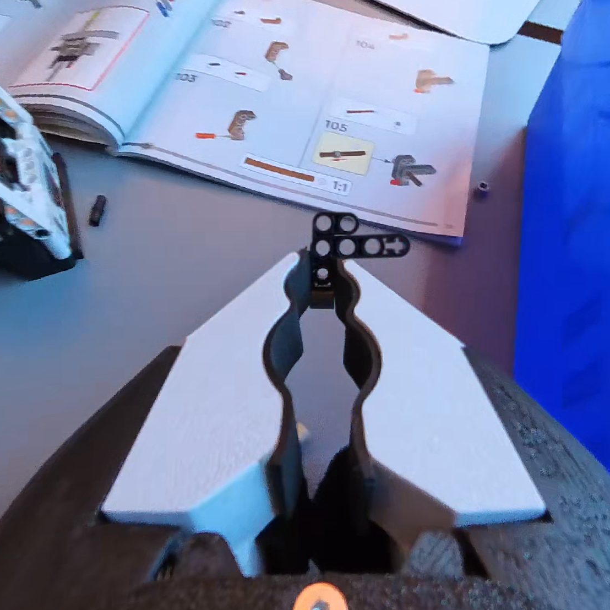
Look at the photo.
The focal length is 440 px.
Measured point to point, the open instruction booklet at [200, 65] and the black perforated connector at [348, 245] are 197 millimeters apart.
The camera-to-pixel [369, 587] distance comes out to 51 millimeters.
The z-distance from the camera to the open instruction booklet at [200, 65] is 278 millimeters.
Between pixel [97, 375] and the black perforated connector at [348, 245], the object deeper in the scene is pixel [97, 375].
